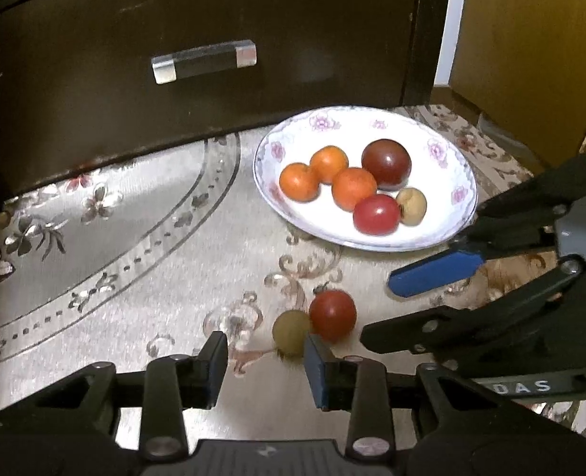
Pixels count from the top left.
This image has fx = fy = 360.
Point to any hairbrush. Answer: This photo doesn't show any hairbrush.
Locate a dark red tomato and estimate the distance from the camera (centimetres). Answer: 386,161, 26.4 centimetres
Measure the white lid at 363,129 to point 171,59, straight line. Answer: This photo doesn't show any white lid.
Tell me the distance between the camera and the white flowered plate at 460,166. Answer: I'd say 27.4 centimetres.
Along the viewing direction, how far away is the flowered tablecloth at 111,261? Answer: Looks like 24.1 centimetres.
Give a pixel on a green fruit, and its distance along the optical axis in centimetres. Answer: 290,326, 19.3 centimetres
